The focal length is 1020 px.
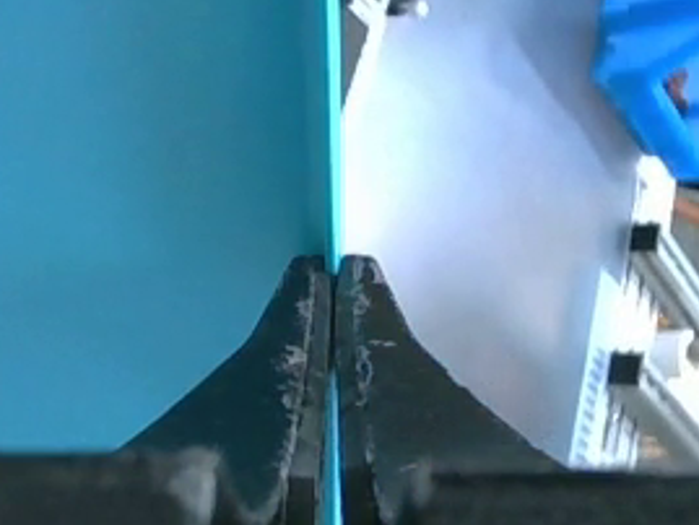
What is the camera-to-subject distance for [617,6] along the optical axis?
854 millimetres

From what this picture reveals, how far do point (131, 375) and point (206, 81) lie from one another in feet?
0.171

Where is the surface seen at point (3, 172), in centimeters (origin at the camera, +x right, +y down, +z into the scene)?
(-4.8, -1.2, 13.8)

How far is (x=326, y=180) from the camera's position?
5.23 inches

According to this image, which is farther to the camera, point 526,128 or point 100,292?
point 526,128

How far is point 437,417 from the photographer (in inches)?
3.42

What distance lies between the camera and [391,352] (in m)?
0.103

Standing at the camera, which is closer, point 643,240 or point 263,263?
point 263,263

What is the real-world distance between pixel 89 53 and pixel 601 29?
801mm

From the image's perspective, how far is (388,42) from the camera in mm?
614

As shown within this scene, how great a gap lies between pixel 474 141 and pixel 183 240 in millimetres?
564

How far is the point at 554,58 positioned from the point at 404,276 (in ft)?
0.929

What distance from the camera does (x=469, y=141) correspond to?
686 mm

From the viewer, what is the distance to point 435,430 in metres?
0.083

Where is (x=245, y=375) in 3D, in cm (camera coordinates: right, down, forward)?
(-1.0, 1.1, 9.8)

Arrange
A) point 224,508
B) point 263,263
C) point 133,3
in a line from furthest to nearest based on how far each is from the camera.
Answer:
point 263,263, point 133,3, point 224,508

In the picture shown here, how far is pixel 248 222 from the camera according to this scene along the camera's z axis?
0.143 meters

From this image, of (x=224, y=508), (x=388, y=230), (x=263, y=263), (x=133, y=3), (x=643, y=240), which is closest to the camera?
(x=224, y=508)

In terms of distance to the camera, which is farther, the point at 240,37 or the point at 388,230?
the point at 388,230

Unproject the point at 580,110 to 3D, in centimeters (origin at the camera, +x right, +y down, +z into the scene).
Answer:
(19.2, -12.8, 83.7)

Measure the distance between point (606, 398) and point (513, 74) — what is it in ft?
0.956

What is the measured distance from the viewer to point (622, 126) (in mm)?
901
